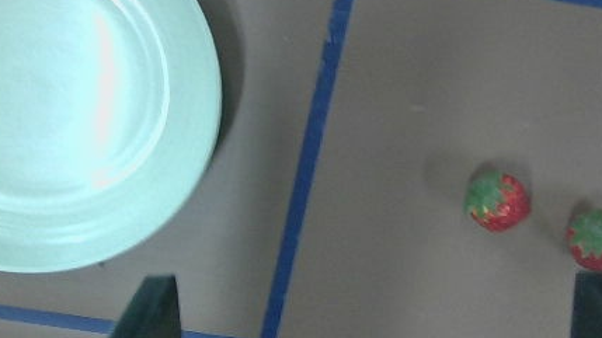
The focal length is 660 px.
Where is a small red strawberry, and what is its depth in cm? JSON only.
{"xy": [498, 202], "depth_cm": 33.8}
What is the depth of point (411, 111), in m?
0.350
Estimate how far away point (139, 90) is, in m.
0.335
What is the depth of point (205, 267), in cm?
37.5
